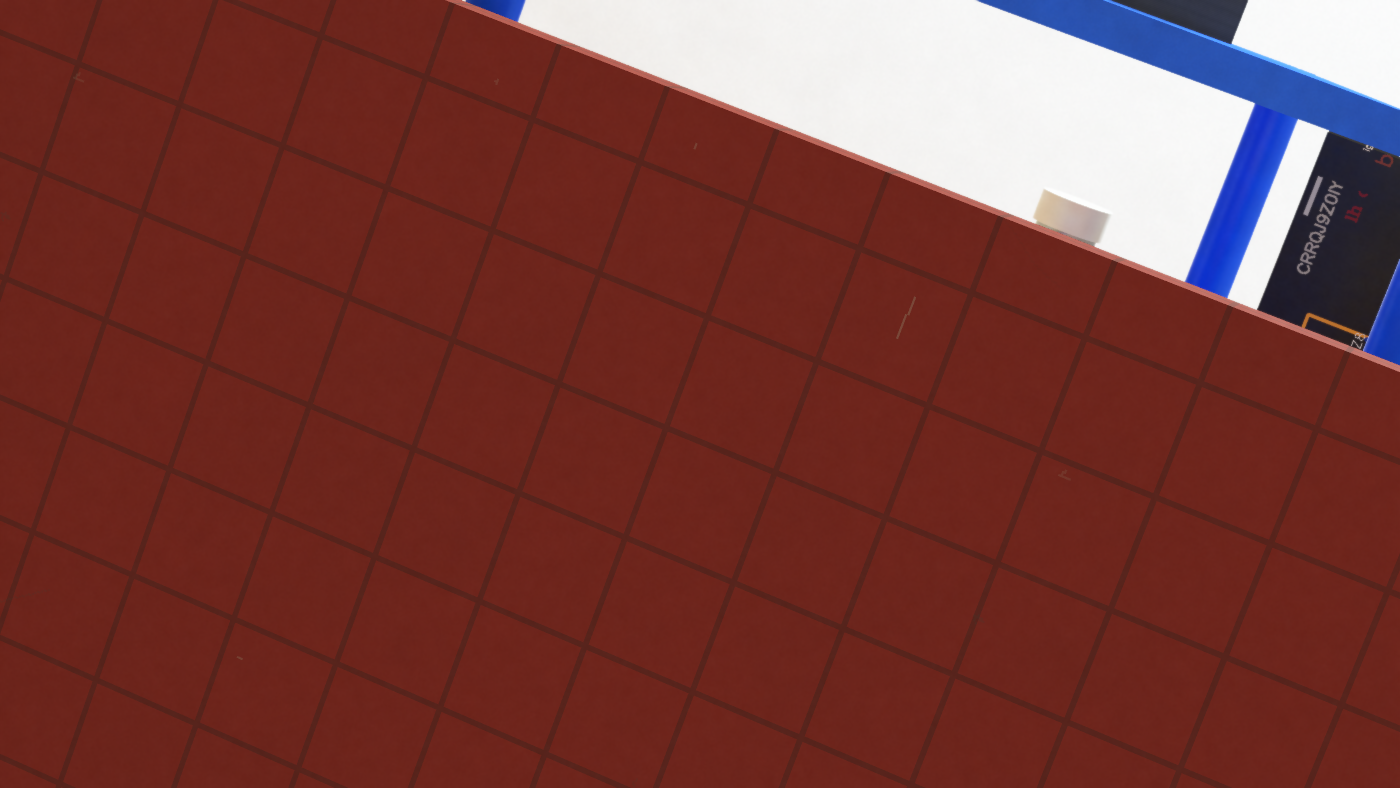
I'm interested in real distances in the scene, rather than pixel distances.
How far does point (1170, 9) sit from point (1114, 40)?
102 millimetres

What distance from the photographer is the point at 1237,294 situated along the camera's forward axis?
412.1 centimetres

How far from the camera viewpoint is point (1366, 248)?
52.00 inches

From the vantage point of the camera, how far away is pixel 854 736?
34.26 inches

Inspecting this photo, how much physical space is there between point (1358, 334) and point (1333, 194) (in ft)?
0.175

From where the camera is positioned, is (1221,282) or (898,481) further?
(1221,282)

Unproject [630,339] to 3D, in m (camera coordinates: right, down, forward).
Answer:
(-0.017, -0.014, 0.876)

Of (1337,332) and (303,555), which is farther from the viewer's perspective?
(1337,332)

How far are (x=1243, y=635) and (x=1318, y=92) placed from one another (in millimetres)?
230

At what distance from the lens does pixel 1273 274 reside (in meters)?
1.331

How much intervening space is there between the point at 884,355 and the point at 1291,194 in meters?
3.312

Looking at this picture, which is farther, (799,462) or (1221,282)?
(1221,282)

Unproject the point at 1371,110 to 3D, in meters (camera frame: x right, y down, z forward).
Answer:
(0.195, -0.082, 1.021)

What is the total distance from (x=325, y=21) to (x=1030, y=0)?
21.9 cm

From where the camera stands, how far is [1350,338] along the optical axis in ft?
4.345

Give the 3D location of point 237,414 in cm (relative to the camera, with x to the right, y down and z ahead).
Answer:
(-11.8, 0.5, 90.2)

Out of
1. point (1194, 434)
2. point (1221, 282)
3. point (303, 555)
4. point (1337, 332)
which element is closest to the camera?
point (1194, 434)

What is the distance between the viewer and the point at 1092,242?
1.431 meters

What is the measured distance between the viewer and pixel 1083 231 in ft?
4.671

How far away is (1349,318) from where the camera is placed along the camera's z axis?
1.324 meters

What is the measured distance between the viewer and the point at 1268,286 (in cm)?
133.2

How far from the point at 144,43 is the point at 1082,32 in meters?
0.272

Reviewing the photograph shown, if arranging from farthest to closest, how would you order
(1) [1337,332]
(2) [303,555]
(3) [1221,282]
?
(1) [1337,332] > (3) [1221,282] > (2) [303,555]
